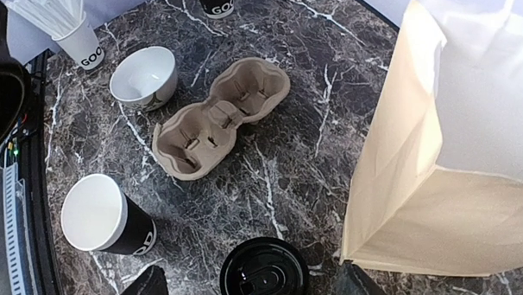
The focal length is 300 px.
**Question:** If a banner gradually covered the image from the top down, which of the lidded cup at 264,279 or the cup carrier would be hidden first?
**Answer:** the cup carrier

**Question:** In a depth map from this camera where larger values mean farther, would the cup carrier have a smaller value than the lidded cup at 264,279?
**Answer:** no

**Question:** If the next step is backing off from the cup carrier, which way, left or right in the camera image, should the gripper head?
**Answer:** right

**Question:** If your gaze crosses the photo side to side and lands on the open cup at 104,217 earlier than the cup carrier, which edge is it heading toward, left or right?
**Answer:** right

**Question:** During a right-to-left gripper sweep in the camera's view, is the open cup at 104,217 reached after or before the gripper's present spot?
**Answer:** after

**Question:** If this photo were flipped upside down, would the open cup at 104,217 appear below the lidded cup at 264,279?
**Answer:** yes

